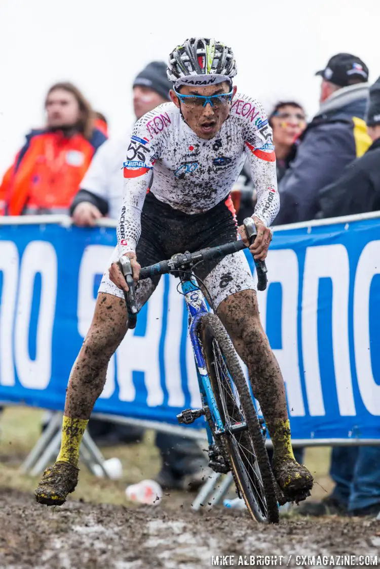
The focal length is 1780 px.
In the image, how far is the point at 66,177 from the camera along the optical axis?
19562 millimetres

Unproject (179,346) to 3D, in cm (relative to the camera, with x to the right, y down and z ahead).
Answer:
(-10, 57, 1630)

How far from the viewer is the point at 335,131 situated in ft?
53.0

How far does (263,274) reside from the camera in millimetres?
10898

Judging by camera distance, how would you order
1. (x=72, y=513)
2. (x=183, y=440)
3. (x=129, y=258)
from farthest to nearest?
(x=183, y=440)
(x=72, y=513)
(x=129, y=258)

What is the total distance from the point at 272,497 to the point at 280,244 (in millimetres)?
4362

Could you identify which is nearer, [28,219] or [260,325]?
[260,325]

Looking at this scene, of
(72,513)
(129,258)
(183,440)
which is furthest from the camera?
(183,440)

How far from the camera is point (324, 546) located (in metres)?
10.6

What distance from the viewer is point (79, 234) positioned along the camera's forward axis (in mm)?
17719

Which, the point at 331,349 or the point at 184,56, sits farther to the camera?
the point at 331,349

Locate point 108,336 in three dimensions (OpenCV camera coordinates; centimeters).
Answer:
(-54, 35, 1192)

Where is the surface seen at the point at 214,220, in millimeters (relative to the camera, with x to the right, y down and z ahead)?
(175, -459, 12703)

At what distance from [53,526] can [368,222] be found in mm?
3716

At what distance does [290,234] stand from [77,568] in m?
5.70

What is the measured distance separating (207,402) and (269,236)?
59.6 inches

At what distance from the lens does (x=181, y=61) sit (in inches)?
450

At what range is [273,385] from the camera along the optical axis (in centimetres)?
1173

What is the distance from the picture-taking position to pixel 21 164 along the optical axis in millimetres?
20375

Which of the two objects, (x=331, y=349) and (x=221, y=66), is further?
(x=331, y=349)

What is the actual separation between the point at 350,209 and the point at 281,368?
1.46 m

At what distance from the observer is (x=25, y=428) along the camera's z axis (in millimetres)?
25641

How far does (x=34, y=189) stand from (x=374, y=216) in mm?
6660
